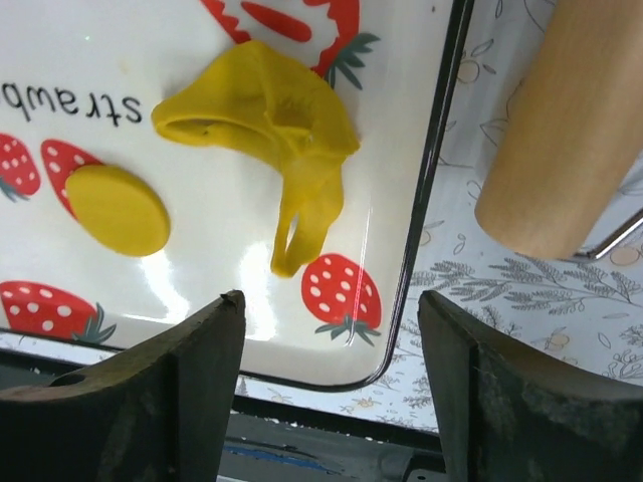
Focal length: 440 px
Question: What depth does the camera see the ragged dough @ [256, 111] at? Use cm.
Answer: 16.6

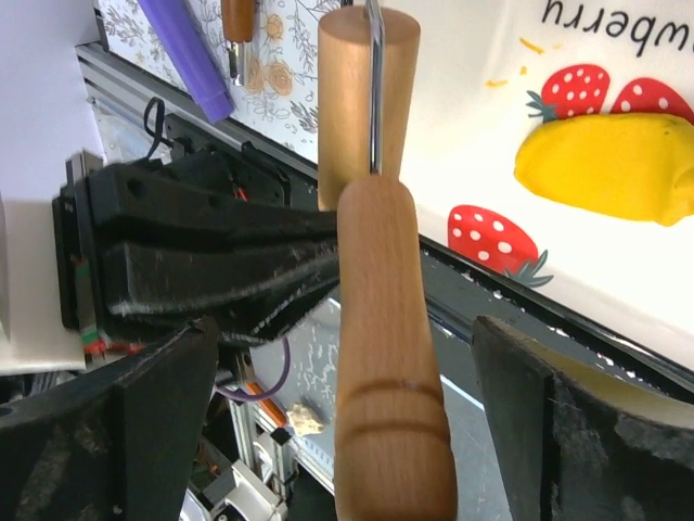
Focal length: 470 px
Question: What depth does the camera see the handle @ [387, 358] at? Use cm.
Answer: 12.2

